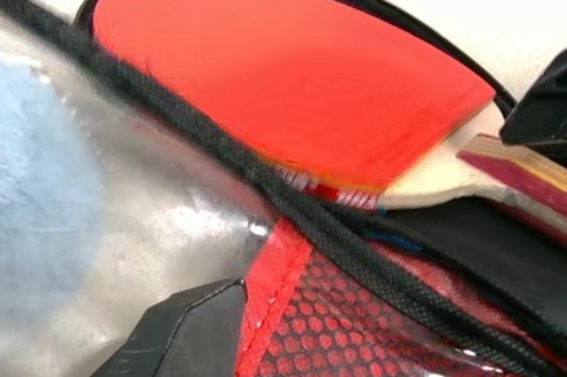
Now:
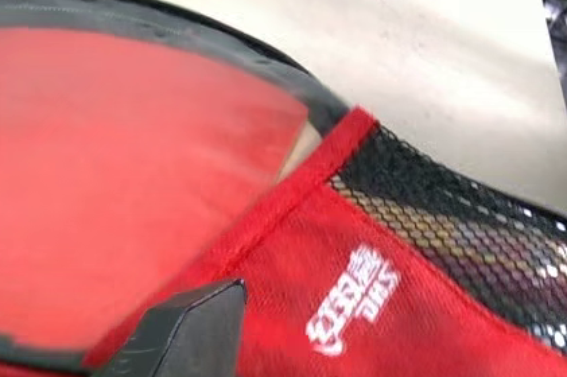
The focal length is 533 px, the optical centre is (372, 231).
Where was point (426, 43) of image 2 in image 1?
out of view
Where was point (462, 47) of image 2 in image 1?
out of view
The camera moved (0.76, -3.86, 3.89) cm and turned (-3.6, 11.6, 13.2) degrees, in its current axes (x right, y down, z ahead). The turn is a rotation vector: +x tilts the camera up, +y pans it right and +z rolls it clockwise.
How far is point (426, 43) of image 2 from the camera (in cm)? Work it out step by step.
In image 1: out of view, so can't triangulate
Estimated depth ≈ 31.0 cm
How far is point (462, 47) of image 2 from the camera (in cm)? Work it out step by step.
In image 1: out of view, so can't triangulate
Estimated depth ≈ 32.0 cm
